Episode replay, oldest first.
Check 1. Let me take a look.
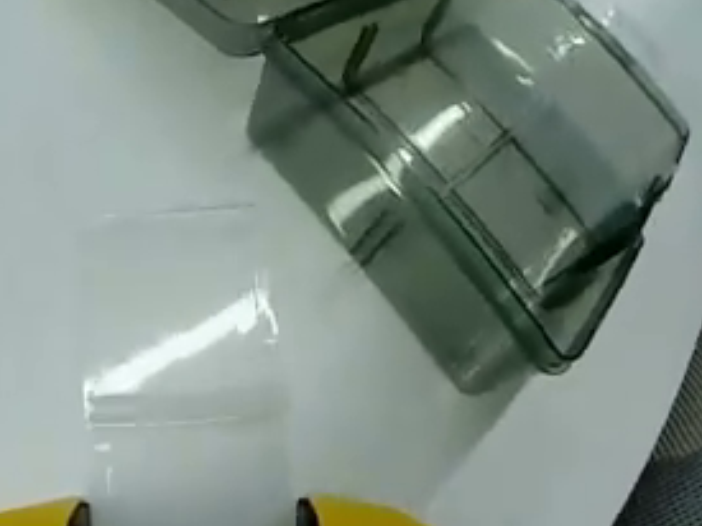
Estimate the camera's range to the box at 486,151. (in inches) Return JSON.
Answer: {"answer_in": 8.2}
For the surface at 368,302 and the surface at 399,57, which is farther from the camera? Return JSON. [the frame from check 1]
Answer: {"answer": "surface at 399,57"}
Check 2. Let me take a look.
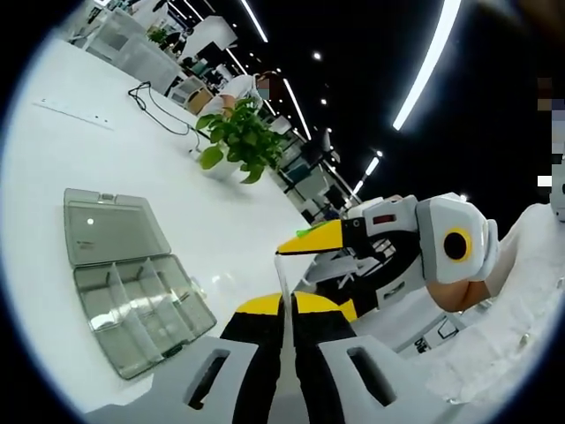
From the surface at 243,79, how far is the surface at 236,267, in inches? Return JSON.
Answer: {"answer_in": 58.1}
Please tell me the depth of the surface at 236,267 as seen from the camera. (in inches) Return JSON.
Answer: {"answer_in": 16.1}
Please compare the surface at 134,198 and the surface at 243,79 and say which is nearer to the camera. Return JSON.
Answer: {"answer": "surface at 134,198"}
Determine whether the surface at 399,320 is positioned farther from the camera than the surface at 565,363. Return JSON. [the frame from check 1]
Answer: {"answer": true}
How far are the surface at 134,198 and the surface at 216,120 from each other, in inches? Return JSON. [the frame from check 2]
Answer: {"answer_in": 17.7}
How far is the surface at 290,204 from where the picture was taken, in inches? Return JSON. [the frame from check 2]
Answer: {"answer_in": 65.2}
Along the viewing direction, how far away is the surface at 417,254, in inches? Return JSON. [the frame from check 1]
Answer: {"answer_in": 5.5}
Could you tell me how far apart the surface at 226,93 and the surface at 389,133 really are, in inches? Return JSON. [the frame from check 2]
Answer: {"answer_in": 128.4}
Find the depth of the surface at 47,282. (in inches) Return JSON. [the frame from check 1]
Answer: {"answer_in": 5.0}
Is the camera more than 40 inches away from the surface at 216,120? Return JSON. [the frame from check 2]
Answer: {"answer": false}
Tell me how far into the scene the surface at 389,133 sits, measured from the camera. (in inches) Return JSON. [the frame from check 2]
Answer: {"answer_in": 122.5}
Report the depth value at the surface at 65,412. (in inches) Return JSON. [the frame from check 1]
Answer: {"answer_in": 4.5}
